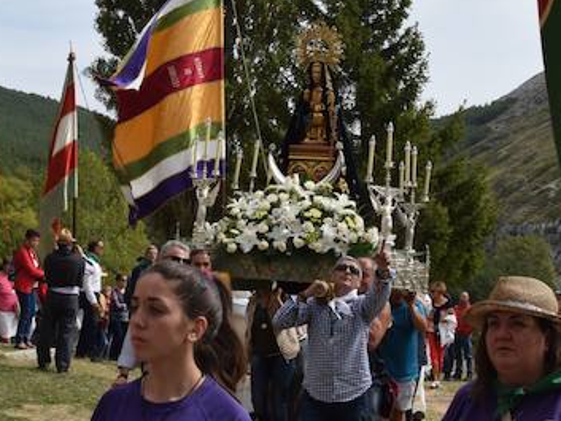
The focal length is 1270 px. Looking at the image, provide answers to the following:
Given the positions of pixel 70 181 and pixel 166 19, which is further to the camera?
pixel 70 181

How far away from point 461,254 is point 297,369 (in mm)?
34128

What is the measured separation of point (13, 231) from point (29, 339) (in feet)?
112

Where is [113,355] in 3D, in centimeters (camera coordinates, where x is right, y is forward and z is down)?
(-292, 2236, 254)

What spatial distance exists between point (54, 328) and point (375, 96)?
1156 inches

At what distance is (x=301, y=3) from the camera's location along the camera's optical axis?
36706mm

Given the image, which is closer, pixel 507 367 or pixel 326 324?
pixel 507 367

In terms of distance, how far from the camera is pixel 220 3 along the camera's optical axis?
15.4 meters

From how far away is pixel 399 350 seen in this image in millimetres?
10817

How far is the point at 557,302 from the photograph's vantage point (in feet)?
14.2

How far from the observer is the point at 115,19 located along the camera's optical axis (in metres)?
36.0

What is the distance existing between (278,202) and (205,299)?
9.78 m

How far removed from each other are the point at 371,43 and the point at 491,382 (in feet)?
142

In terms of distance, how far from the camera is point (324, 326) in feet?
32.1

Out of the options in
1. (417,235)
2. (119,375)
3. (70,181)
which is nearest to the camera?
(119,375)

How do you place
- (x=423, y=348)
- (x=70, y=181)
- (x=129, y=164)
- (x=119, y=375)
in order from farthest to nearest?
(x=70, y=181), (x=129, y=164), (x=423, y=348), (x=119, y=375)

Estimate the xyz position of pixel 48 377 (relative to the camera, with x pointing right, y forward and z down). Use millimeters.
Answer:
(-3035, 16627, 2194)

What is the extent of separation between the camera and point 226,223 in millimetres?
13748

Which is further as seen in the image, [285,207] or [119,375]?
[285,207]

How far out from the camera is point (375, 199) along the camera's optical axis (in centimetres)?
1911

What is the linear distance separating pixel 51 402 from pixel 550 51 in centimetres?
1045

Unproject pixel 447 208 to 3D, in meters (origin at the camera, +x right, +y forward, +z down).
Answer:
(5.66, 44.86, -0.08)

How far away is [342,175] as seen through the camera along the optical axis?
26.1 meters
